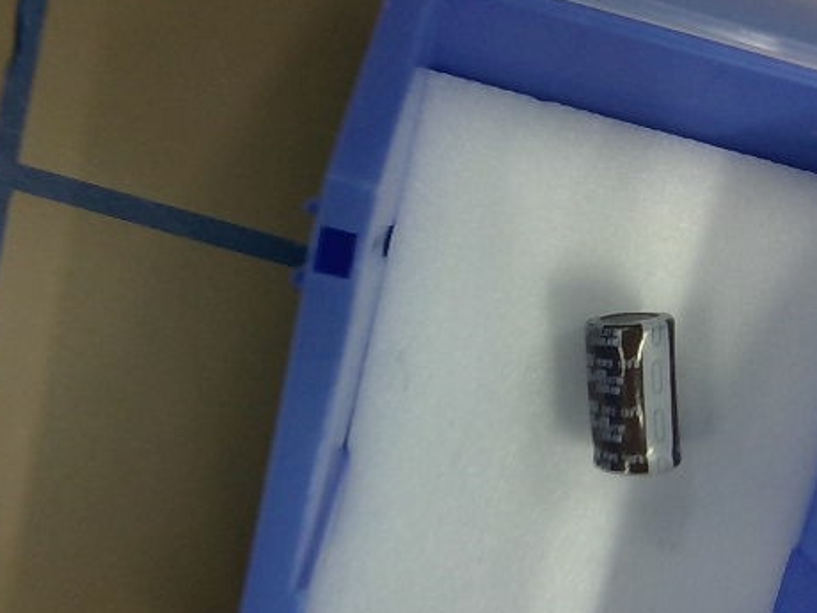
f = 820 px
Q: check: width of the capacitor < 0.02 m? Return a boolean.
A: False
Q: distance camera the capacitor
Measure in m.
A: About 0.279 m.
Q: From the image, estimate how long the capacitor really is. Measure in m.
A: About 0.056 m.
